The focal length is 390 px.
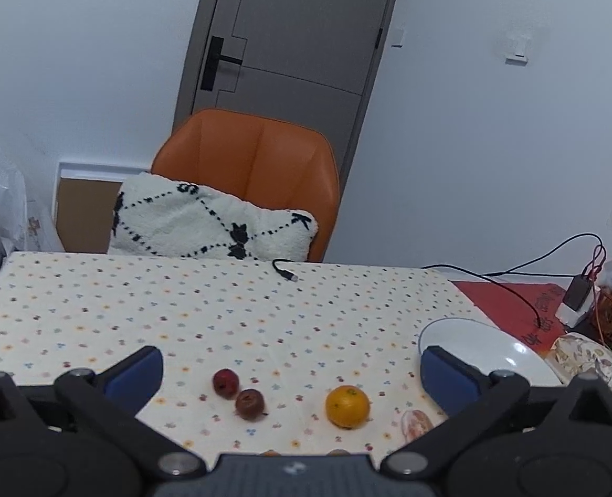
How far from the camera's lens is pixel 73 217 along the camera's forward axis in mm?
1465

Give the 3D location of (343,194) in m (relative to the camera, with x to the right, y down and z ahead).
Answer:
(0.197, -0.281, 2.034)

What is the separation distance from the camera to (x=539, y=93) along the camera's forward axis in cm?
98.7

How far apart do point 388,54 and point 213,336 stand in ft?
5.702

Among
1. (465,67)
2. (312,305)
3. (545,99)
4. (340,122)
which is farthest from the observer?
(340,122)

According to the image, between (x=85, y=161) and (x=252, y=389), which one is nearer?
(x=252, y=389)

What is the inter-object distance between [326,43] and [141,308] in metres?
1.637

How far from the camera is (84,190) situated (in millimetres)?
1444

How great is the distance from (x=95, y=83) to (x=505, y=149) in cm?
158.5

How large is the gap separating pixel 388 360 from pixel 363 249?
1422 millimetres

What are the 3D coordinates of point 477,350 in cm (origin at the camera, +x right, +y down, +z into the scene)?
(23.1, 13.5, 47.6)

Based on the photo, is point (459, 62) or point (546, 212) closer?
point (546, 212)

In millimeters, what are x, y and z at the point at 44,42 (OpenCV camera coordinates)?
(-1070, -863, 1175)

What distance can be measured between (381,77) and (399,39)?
21.7 centimetres

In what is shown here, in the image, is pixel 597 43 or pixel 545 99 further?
pixel 545 99

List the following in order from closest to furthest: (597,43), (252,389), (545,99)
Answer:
1. (252,389)
2. (597,43)
3. (545,99)

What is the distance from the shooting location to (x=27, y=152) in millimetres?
1348

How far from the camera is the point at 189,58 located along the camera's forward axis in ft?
4.797

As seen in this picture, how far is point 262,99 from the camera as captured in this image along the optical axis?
167.2 centimetres

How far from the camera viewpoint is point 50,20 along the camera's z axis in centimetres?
114.0

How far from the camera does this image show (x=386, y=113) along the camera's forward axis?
67.94 inches

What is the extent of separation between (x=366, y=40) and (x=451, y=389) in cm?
193.7

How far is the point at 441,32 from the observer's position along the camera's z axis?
1.370 m
